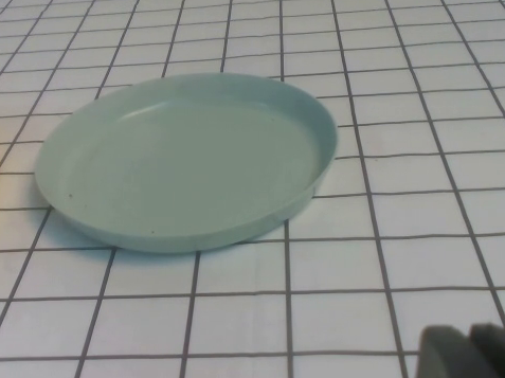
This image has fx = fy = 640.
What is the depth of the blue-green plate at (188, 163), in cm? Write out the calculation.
Actual size ≈ 18.4 cm
Edges: (35, 176), (334, 151)
Size in the image = √((334 − 35)² + (176 − 151)²) = 300 px
Depth = focal length × actual size ÷ size in the image = 640 × 18.4 ÷ 300 = 39.3 cm
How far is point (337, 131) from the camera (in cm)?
40.1
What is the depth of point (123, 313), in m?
0.322
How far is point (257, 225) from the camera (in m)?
0.348
